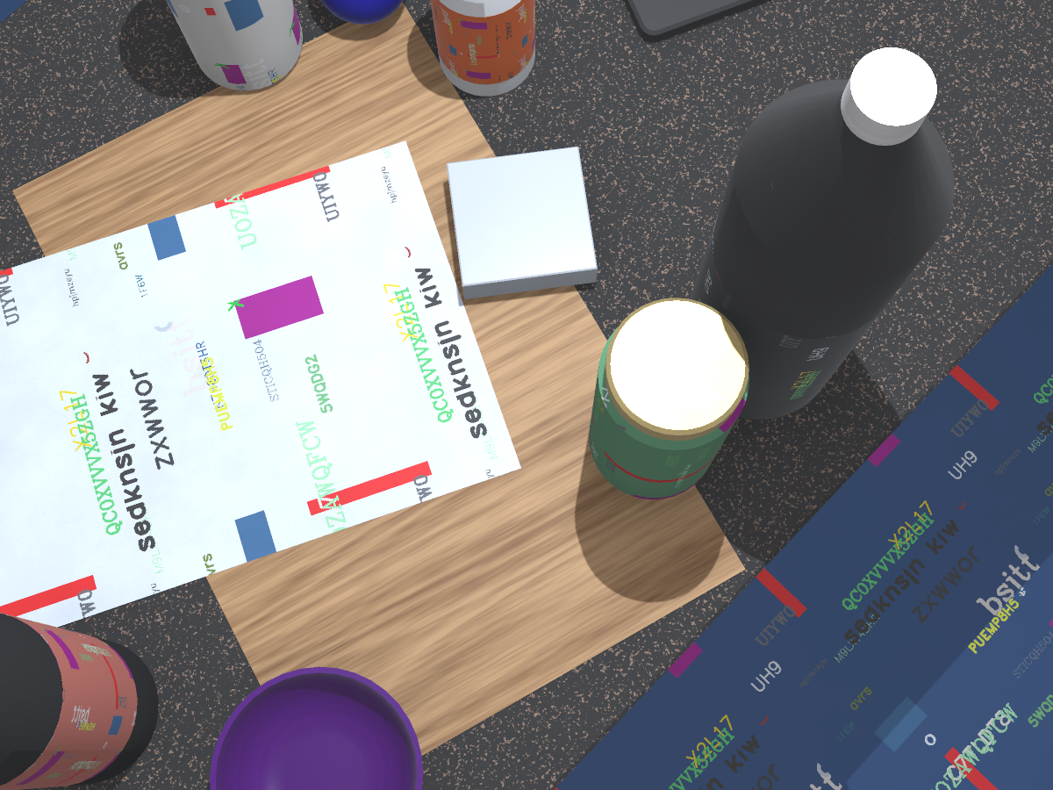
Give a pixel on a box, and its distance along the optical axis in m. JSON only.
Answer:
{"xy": [521, 222], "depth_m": 0.768}

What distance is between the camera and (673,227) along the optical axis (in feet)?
2.600

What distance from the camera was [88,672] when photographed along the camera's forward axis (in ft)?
2.039

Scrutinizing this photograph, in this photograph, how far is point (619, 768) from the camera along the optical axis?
1.491 m

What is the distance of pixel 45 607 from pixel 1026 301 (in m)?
1.252

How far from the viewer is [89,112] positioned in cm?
81.5

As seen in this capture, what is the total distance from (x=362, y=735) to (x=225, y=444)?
0.178 m

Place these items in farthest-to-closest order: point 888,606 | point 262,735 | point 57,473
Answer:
point 888,606
point 57,473
point 262,735

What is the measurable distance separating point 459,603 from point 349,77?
0.322 meters

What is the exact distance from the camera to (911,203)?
0.515 m

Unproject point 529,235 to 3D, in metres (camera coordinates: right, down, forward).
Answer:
(0.002, -0.090, 0.766)

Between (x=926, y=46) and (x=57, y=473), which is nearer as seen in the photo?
(x=57, y=473)

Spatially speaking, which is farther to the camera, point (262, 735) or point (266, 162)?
point (266, 162)

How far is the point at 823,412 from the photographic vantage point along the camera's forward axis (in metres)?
0.764

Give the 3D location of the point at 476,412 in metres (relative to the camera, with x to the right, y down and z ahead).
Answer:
(-0.028, 0.010, 0.765)

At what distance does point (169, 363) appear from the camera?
77.4 cm

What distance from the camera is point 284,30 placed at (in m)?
0.780

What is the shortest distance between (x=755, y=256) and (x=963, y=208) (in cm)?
28.9
